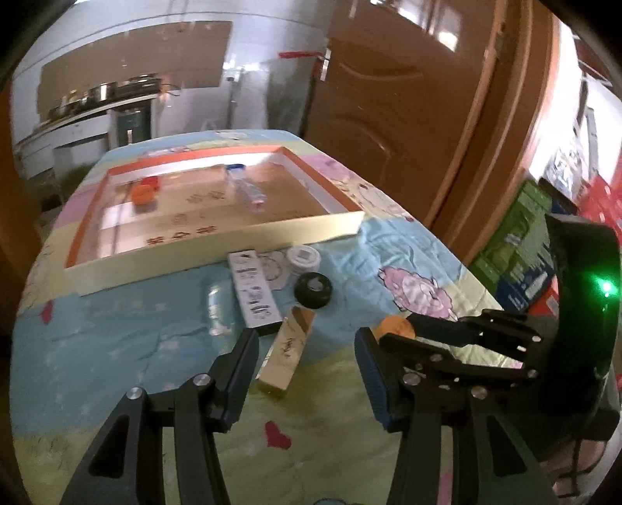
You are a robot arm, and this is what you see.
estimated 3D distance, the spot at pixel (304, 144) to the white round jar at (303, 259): 46 cm
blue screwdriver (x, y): not in frame
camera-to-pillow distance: can't see any pillow
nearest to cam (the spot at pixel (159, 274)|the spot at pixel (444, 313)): the spot at pixel (159, 274)
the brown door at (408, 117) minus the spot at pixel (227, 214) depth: 30 cm
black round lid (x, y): (313, 290)
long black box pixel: not in view
